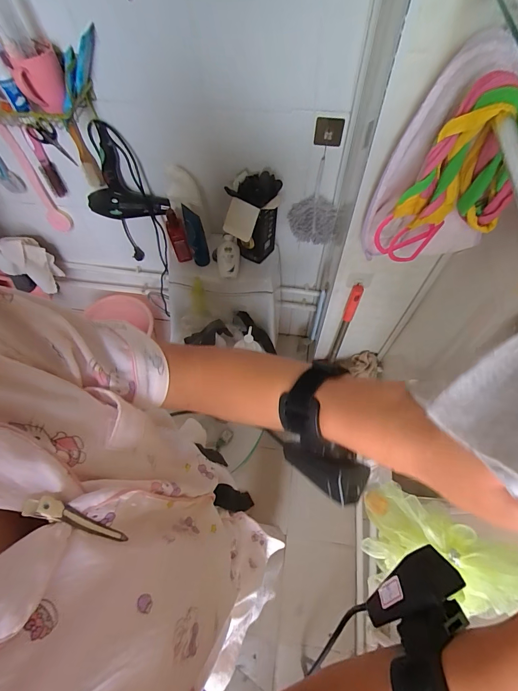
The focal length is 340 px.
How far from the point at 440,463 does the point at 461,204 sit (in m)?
0.448

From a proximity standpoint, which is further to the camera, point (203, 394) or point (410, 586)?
point (203, 394)

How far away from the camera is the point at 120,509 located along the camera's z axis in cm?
23.6

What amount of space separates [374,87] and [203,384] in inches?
34.22

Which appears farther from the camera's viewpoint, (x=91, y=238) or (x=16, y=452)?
(x=91, y=238)

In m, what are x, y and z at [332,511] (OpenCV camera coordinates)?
(0.284, 0.637, 1.303)

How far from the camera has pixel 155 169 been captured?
988mm

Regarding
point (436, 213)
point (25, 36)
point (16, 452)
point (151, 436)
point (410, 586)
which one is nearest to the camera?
point (16, 452)

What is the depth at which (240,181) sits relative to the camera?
2.841ft

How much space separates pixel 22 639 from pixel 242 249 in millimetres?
936

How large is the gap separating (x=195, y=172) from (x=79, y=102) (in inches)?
12.50

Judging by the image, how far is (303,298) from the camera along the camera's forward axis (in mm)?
1361

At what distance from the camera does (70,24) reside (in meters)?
0.710

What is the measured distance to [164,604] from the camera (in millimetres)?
222

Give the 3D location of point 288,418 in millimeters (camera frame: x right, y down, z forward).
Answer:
(22, 54, 250)

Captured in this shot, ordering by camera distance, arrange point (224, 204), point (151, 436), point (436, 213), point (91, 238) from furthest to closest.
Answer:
point (91, 238) → point (224, 204) → point (436, 213) → point (151, 436)

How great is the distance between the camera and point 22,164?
37.52 inches

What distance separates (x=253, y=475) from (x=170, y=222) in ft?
3.546

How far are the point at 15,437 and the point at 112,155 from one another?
0.898 m

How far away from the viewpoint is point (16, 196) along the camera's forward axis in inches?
41.90

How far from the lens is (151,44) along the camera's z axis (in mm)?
732

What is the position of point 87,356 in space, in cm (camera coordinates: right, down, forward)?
(-12.8, 0.8, 25.2)
